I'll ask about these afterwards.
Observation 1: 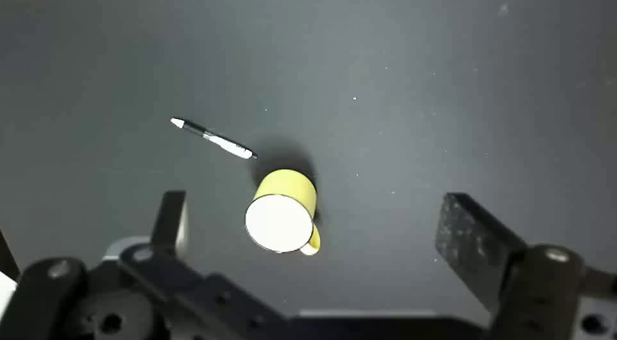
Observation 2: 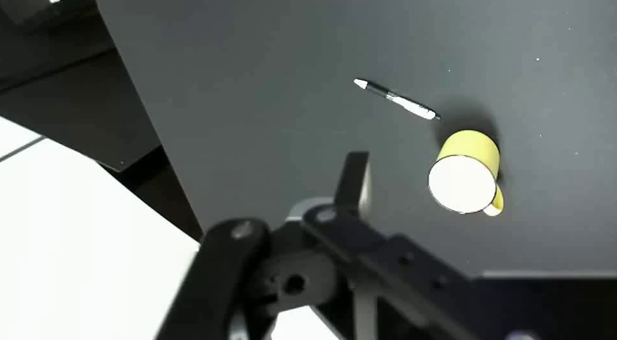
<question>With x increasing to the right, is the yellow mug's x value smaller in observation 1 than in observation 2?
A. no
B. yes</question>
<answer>B</answer>
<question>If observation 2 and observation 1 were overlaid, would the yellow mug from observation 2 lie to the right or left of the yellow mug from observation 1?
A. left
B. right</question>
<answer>B</answer>
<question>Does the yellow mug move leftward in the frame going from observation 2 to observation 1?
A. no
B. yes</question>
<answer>B</answer>
